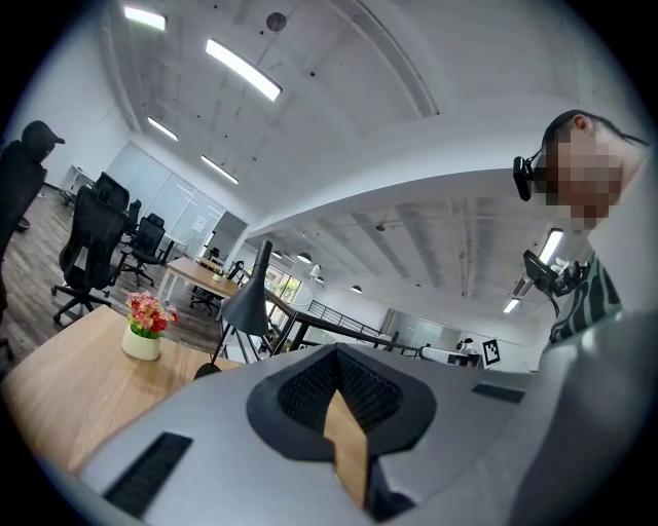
Tell me: point (371, 268) or point (210, 192), which is nearer the camera?

The closer one is point (210, 192).

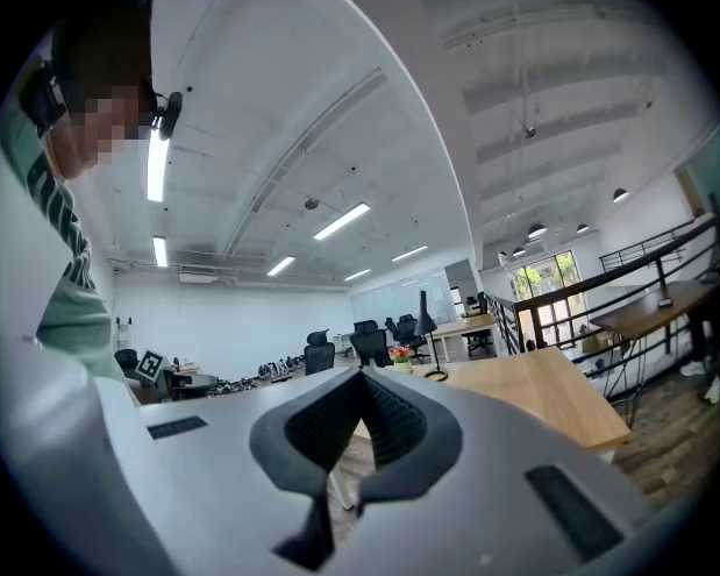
Tell me: point (407, 292) or point (270, 260), which is nearer the camera?

The closer one is point (270, 260).

